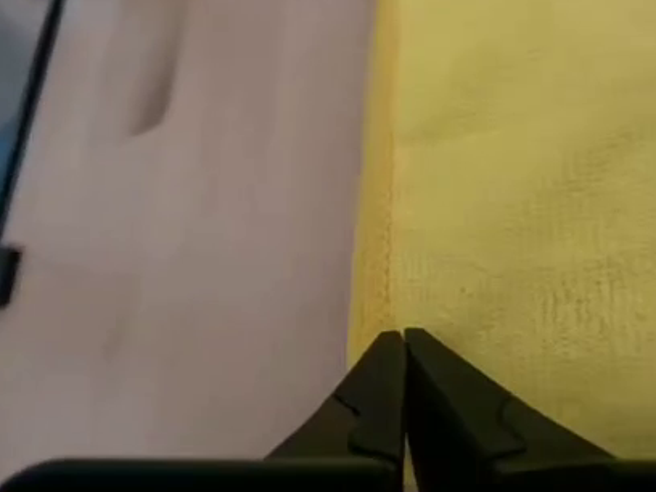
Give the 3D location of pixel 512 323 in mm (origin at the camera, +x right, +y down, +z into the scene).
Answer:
(36, 15, 101)

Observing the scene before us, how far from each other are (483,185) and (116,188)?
0.135m

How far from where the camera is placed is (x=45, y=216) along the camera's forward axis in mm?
212

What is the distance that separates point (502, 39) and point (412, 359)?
0.082 metres

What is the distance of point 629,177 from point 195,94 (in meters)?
0.140

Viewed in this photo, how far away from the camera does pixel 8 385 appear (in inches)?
7.45

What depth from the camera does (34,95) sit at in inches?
9.87

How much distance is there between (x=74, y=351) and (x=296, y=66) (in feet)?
0.385

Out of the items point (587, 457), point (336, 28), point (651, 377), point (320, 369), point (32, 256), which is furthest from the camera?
point (32, 256)

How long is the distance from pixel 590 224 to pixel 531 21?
0.053 meters

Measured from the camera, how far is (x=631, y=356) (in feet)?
0.292

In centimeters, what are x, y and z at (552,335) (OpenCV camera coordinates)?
(4.3, 1.7, 9.7)

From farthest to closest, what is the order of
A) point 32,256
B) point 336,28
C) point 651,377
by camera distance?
point 32,256 → point 336,28 → point 651,377

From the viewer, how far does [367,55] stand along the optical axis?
0.480 ft

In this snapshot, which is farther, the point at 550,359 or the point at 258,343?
the point at 258,343

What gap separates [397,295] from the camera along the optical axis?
115mm

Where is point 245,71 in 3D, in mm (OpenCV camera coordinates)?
(-27, -57, 173)

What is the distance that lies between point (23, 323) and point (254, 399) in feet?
0.380

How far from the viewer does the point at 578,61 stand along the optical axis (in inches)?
4.44

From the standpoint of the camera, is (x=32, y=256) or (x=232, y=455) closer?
(x=232, y=455)

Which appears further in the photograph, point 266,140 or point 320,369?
point 266,140

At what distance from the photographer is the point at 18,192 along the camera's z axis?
0.231m

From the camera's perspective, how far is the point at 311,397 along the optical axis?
122mm
